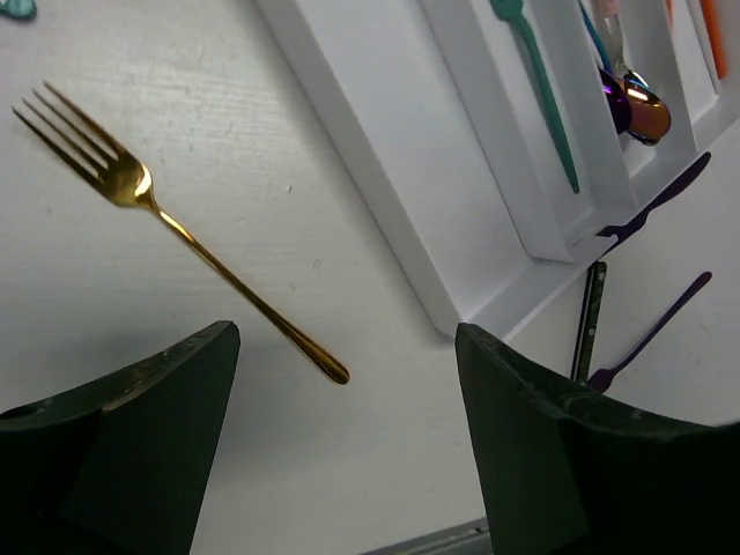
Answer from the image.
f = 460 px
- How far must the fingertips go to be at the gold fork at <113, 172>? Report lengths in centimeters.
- 14.7 cm
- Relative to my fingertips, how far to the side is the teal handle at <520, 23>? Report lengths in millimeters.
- right: 108 mm
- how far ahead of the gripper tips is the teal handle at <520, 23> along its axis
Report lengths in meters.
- 0.236 m
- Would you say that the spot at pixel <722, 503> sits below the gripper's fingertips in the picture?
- yes
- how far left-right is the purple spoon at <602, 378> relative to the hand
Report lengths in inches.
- right: 8.5 in
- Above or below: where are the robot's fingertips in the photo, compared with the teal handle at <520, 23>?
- below
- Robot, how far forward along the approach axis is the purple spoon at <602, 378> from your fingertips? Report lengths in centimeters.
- 10.4 cm
